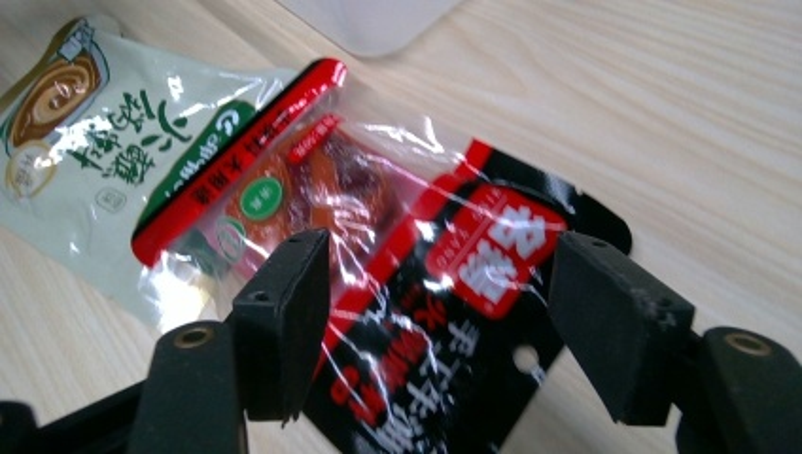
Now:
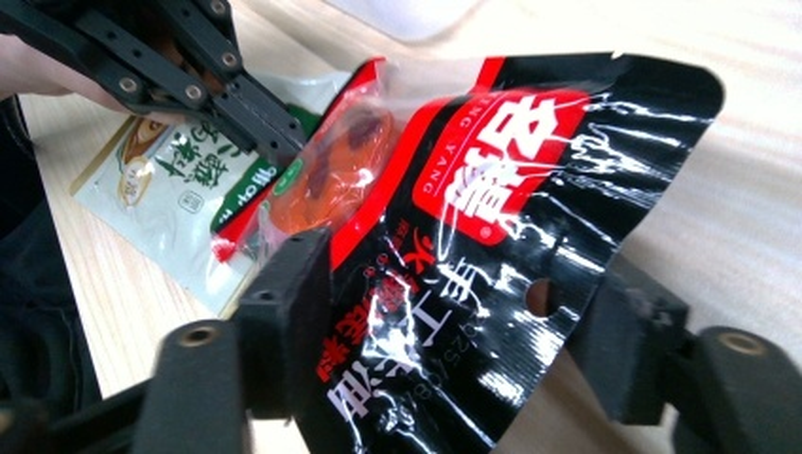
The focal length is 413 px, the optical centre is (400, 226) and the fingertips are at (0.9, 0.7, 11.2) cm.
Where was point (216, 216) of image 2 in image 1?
[141, 216]
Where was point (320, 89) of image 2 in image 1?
[265, 88]
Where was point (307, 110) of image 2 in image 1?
[251, 108]
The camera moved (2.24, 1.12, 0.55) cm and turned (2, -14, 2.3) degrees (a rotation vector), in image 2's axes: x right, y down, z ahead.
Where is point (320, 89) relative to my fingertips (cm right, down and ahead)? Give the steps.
Match in image 1: (265, 88)
Lens distortion: small
Without the rotation = (265, 88) rotated by (-2, 14, -2.3) degrees = (366, 113)
Parallax in x = 366 - 320 = 46 px
Pixels from centre = 366 - 400 = -34 px
Depth = (focal length * move right - pixels from centre * move ahead) / parallax = (413 * 2.24 - (-34) * 0.55) / 46 = (925.12 - (-18.7)) / 46 = 943.82 / 46 = 20.5 cm
Right of the camera = (x - centre x) * depth / focal length = (320 - 400) * 20.5 / 413 = -4.0 cm
Down from the camera = (y - centre y) * depth / focal length = (89 - 226) * 20.5 / 413 = -6.8 cm
From the fingertips = (right, down, depth) - fingertips = (-4.0, -6.8, 20.5) - (0.9, 0.7, 11.2) = (-4.9, -7.5, 9.3) cm
Between the fingers? no
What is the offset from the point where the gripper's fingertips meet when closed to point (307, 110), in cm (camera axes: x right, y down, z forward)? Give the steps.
Match in image 1: (251, 108)
Lens distortion: small
Without the rotation = (251, 108) rotated by (-2, 14, -2.3) degrees = (355, 133)
Parallax in x = 355 - 307 = 48 px
Pixels from centre = 355 - 400 = -45 px
Depth = (focal length * move right - pixels from centre * move ahead) / parallax = (413 * 2.24 - (-45) * 0.55) / 48 = (925.12 - (-24.75)) / 48 = 949.87 / 48 = 19.8 cm
Right of the camera = (x - centre x) * depth / focal length = (307 - 400) * 19.8 / 413 = -4.5 cm
Down from the camera = (y - centre y) * depth / focal length = (110 - 226) * 19.8 / 413 = -5.6 cm
From the fingertips = (right, down, depth) - fingertips = (-4.5, -5.6, 19.8) - (0.9, 0.7, 11.2) = (-5.4, -6.3, 8.6) cm
Between the fingers? no
